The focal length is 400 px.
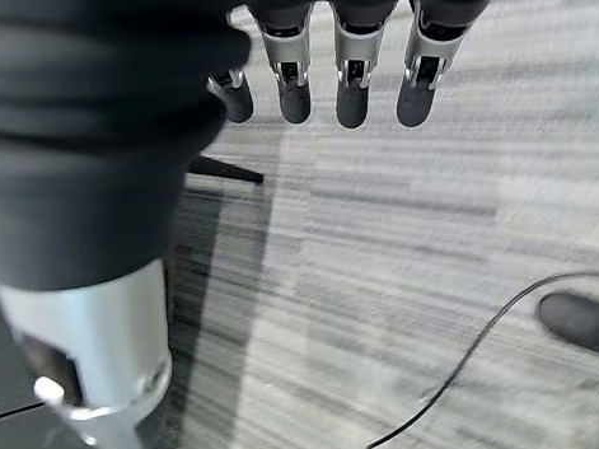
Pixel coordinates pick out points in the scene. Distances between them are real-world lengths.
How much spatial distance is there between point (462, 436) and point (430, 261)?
0.265 metres

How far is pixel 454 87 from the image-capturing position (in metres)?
0.640

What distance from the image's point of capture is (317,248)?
0.772 meters

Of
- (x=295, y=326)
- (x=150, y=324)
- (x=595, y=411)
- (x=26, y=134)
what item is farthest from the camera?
(x=295, y=326)

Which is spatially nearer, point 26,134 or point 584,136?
point 26,134

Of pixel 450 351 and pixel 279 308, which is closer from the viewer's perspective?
pixel 450 351

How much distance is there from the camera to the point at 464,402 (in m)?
0.606

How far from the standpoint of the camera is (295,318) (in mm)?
787

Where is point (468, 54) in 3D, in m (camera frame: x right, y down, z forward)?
(0.272, -0.276, 0.628)

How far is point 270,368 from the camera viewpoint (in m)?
0.813

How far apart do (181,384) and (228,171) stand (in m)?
0.527

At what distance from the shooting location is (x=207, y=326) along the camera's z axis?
92.0cm

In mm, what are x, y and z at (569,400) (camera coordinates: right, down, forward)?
(363, 236, 533)

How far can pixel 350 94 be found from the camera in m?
0.174

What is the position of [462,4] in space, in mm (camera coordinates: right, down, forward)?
(36, -49, 87)

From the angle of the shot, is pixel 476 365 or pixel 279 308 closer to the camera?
pixel 476 365

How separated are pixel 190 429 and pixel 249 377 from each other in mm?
218

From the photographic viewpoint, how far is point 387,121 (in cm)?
70.7

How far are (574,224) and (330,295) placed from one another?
1.337ft

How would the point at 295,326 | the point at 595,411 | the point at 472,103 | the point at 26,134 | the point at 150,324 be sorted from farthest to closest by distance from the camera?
the point at 295,326 > the point at 472,103 > the point at 595,411 > the point at 150,324 > the point at 26,134

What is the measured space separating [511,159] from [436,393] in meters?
0.380

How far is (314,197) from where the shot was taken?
78.4 centimetres

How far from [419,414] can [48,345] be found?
684 millimetres
